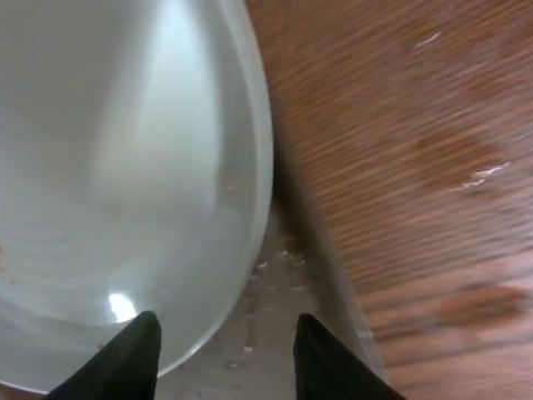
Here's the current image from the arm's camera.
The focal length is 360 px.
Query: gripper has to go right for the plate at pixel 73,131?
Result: No
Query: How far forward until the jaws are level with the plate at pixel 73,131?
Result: Looks like 0.055 m.
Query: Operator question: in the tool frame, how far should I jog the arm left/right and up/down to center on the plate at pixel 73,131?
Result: The gripper should go 0.054 m left and 0.039 m up.
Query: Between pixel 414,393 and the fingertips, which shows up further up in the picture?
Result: In the picture, the fingertips appear further up.
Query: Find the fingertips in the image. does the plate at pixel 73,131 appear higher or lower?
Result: In the image, the plate at pixel 73,131 appears higher than the fingertips.
